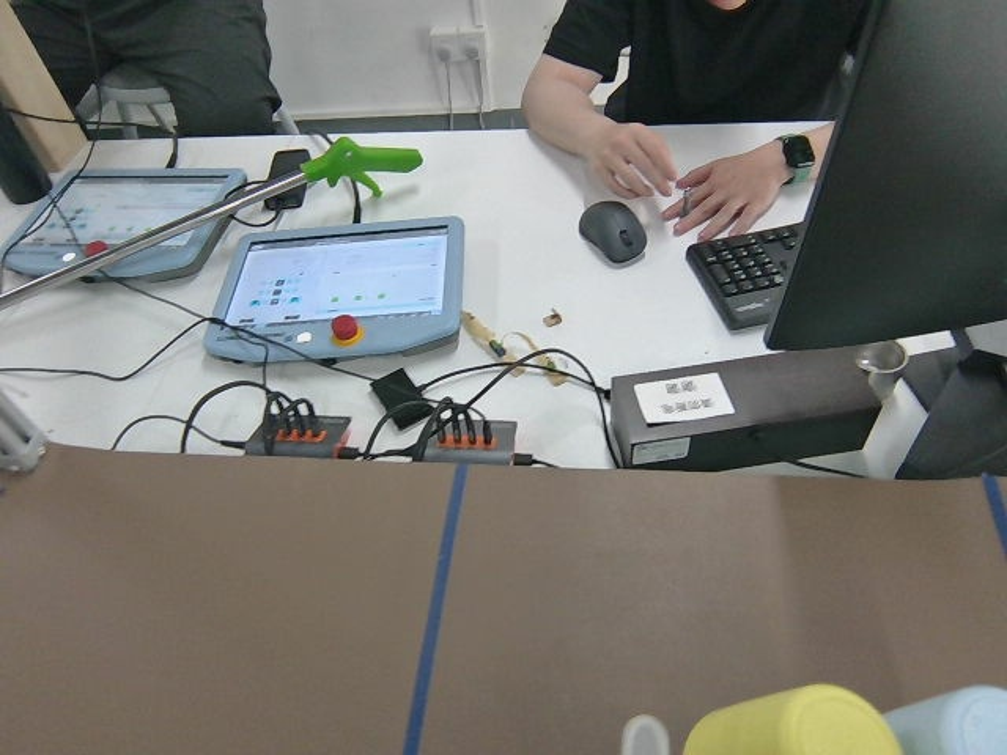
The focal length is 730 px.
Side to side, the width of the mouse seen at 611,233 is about six centimetres.
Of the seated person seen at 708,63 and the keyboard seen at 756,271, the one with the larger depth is the seated person.
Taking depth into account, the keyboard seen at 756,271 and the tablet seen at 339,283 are forty-nine centimetres apart.
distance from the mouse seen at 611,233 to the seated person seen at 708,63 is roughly thirty-nine centimetres
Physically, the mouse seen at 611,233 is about nine centimetres in length.
